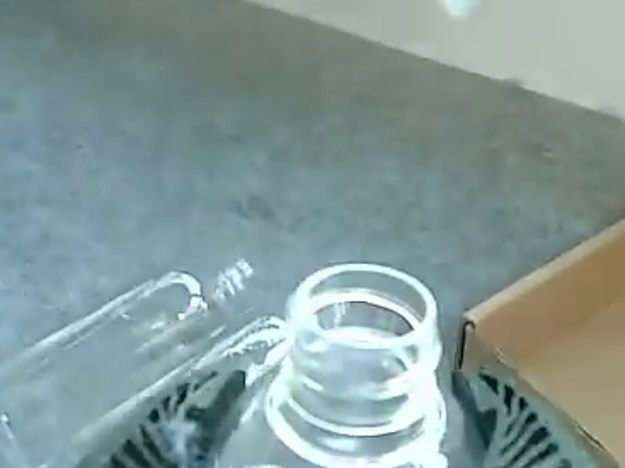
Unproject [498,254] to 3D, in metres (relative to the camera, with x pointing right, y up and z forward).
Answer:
(0.088, -0.010, 0.357)

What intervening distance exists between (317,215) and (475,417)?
280 millimetres

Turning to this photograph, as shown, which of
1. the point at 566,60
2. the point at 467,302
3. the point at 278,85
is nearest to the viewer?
the point at 467,302

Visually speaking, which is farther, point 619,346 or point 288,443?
point 619,346

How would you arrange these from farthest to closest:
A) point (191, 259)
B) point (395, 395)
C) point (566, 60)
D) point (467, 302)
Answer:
point (566, 60) > point (191, 259) > point (467, 302) > point (395, 395)

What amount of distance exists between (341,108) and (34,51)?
22.5 centimetres

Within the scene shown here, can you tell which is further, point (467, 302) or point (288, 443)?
point (467, 302)

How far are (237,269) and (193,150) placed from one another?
0.353 feet

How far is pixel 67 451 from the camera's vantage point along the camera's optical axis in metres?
0.283

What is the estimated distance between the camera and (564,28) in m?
0.451

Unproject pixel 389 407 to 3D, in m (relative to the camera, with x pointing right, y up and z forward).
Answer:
(0.010, -0.023, 0.103)

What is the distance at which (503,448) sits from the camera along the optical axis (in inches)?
3.94

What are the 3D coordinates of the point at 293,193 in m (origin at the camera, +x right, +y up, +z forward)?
(-0.010, 0.021, 0.402)

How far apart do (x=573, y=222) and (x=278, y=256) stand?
14.7 cm

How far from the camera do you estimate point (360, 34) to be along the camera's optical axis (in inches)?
21.83

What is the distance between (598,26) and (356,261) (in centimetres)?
21.4

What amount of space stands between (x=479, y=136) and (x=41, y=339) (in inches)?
10.12

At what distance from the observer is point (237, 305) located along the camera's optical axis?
0.338 metres

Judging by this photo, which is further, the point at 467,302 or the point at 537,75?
the point at 537,75

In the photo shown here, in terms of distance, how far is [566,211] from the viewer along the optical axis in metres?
0.382

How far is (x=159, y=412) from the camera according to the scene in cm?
10.6

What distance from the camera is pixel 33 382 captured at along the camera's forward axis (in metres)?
0.309

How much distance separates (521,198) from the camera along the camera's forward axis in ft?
1.284
